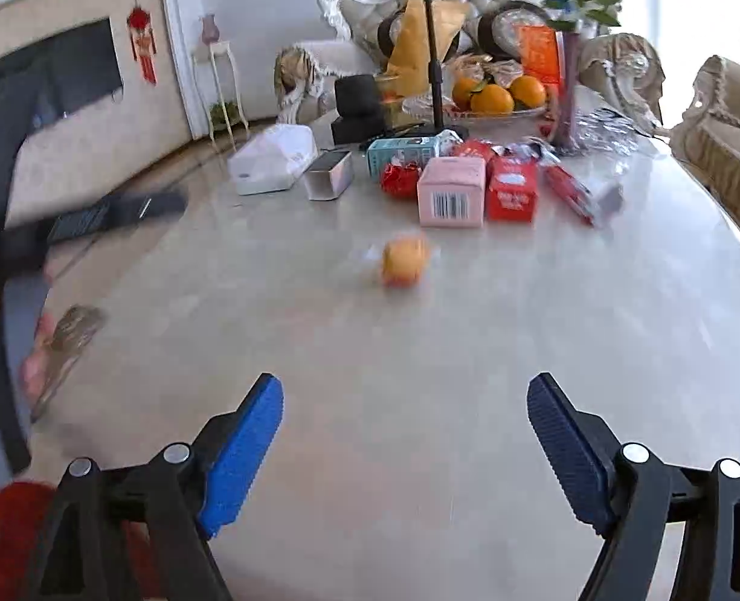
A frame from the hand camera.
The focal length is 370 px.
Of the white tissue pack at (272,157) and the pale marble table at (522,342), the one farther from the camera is the white tissue pack.
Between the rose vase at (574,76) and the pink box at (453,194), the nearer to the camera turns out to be the pink box.
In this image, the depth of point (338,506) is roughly 7 in.
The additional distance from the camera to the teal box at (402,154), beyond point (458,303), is 6 in.
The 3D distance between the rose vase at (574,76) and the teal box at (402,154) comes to 12 in.
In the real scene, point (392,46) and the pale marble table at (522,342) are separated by 73 in, point to point.
